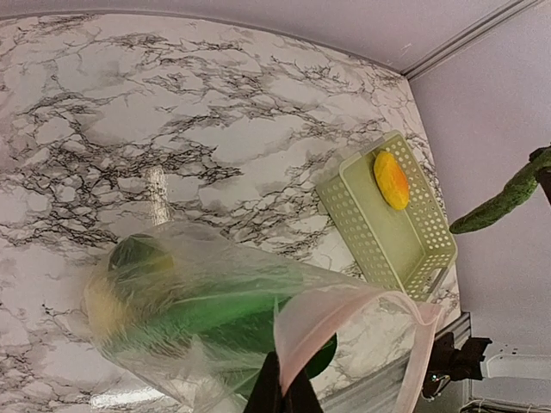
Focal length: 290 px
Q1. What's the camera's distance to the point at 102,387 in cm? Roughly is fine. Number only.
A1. 27

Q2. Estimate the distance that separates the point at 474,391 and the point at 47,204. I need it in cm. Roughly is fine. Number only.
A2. 108

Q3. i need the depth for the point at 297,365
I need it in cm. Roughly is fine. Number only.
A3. 8

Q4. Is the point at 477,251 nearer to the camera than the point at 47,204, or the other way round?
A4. point at 47,204

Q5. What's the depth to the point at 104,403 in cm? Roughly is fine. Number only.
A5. 27

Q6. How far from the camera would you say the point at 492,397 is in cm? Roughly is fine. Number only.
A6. 56

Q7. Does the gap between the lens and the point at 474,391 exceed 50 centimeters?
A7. yep

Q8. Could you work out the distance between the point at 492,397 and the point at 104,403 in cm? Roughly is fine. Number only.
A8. 93

